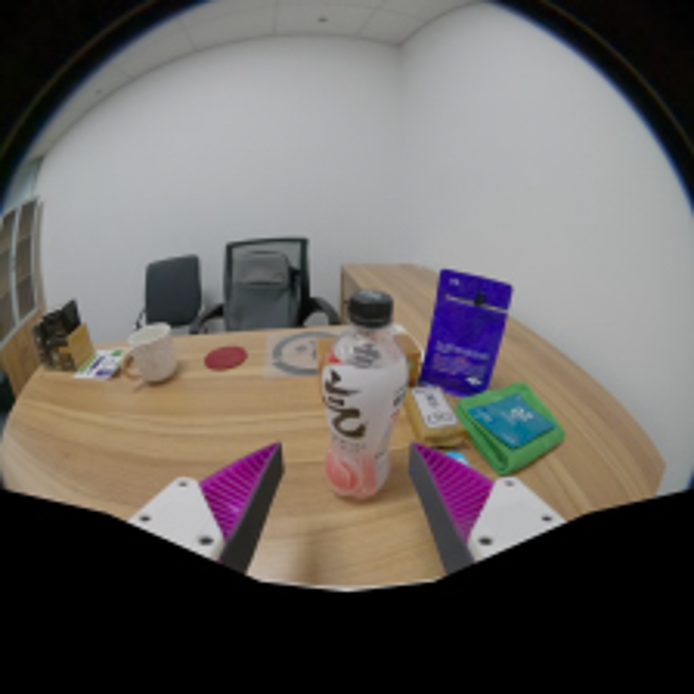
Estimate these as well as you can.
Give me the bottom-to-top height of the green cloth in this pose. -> Its top is 2.8 cm up.
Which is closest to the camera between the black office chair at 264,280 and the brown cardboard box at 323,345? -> The brown cardboard box, I think.
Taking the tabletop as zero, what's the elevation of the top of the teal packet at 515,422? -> Its top is 3.6 cm up.
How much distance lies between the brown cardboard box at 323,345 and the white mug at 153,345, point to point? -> 29.5 cm or so.
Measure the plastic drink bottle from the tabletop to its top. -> I'd say 20.8 cm.
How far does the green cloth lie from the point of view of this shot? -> 27.1 cm, roughly.
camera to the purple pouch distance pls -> About 40.0 cm from the camera.
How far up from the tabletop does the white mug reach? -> I'd say 8.8 cm.
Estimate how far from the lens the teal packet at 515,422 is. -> Estimated at 30.7 cm.
